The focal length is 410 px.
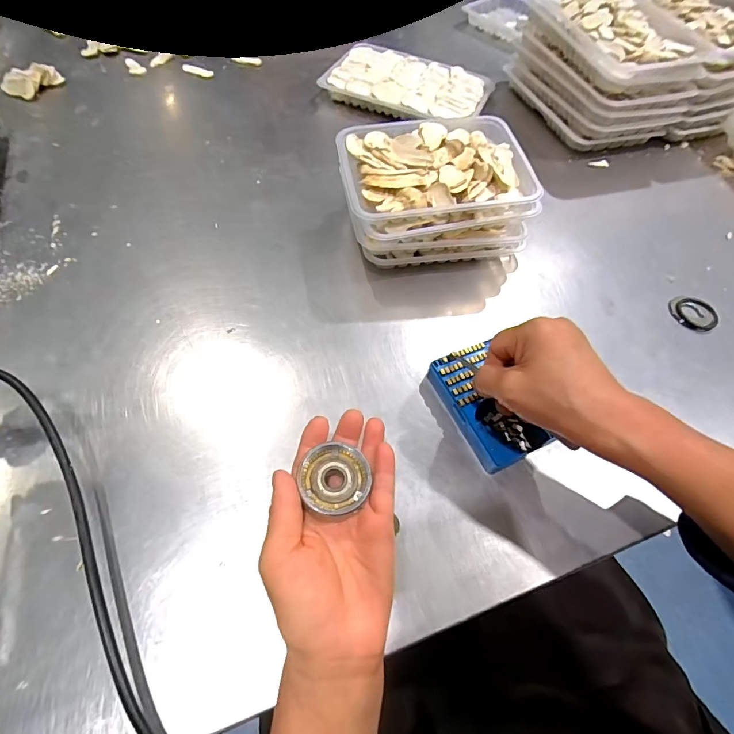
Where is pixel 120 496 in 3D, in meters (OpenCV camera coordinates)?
(-0.181, 0.095, 0.303)

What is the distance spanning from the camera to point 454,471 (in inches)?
13.05

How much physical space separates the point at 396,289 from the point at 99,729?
0.40 meters

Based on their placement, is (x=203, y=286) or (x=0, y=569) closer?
(x=0, y=569)

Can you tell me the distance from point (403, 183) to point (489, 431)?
0.784ft

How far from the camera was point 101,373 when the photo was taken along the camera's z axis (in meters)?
0.36

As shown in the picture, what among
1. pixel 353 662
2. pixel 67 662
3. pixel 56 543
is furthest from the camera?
pixel 56 543

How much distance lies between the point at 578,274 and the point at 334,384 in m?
0.30

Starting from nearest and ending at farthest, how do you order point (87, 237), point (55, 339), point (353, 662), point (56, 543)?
point (353, 662) < point (56, 543) < point (55, 339) < point (87, 237)

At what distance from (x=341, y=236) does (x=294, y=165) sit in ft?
0.48

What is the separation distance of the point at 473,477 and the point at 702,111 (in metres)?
0.65

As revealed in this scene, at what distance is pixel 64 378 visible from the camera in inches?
13.75

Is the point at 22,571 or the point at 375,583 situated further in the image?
the point at 22,571

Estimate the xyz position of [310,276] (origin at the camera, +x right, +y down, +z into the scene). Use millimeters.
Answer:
(-59, -95, 433)

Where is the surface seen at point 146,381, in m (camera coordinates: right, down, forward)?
(-0.189, 0.013, 0.354)

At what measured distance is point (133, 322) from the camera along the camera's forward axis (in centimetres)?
38.8

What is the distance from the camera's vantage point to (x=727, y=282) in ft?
1.53

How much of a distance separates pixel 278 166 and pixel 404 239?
233 mm

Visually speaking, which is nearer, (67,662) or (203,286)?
(67,662)

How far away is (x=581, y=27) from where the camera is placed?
0.52m

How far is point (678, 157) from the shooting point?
1.966 feet

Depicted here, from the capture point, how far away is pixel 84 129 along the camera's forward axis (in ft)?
1.75

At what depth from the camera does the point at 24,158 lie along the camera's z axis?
0.50 metres
